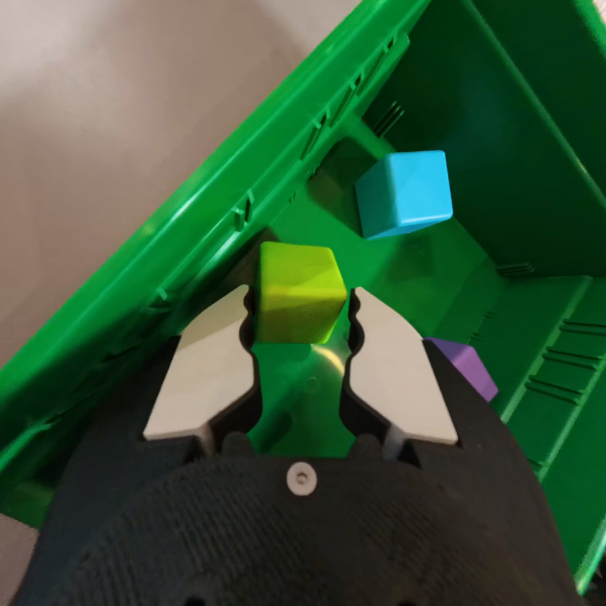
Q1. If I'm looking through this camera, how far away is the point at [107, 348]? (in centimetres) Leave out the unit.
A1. 8.1

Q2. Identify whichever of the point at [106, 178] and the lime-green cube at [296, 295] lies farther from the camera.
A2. point at [106, 178]

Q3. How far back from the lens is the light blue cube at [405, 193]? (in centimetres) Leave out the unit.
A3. 14.6

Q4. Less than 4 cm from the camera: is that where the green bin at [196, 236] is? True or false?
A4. false

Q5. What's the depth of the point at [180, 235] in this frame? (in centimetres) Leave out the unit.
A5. 7.2

